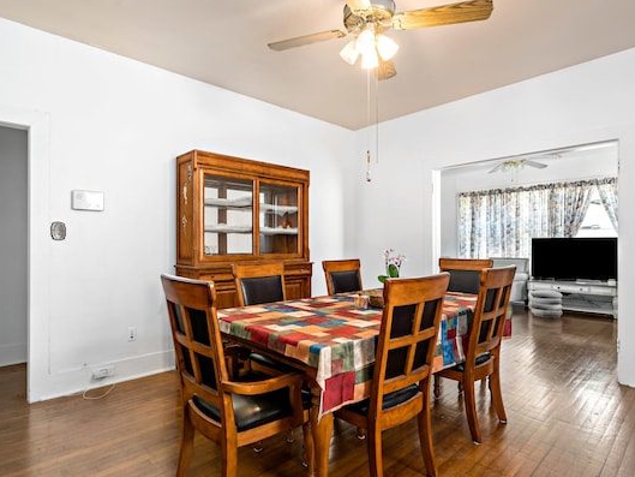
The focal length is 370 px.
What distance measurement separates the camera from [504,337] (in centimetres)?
284

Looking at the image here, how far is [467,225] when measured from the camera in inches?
311

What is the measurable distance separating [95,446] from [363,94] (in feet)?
12.3

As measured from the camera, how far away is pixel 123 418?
2353 mm

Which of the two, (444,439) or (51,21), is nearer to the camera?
(444,439)

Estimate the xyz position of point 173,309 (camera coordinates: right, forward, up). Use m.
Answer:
(-0.65, 1.65, -0.32)

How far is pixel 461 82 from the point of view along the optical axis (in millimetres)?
3713

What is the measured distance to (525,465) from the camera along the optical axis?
1918 mm

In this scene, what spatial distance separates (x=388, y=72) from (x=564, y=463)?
8.17 feet

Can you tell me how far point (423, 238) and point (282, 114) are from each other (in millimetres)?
2201

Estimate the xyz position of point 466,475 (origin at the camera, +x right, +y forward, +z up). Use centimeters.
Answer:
(72, 183, -115)

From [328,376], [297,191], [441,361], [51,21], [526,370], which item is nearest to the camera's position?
[328,376]

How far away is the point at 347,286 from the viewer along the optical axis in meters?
3.19

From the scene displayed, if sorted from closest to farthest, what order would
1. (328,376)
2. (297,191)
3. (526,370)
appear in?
(328,376), (526,370), (297,191)

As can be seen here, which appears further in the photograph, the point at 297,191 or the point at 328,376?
the point at 297,191

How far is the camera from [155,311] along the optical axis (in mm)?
3251

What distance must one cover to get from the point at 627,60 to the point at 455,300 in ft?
8.36

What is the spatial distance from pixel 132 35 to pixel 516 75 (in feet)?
11.0

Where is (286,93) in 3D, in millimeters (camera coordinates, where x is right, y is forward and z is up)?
(-332, 3920, 1517)

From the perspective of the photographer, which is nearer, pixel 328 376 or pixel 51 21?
pixel 328 376

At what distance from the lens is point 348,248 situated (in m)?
5.16

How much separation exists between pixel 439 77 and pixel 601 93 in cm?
132

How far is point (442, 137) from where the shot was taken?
4.34 meters
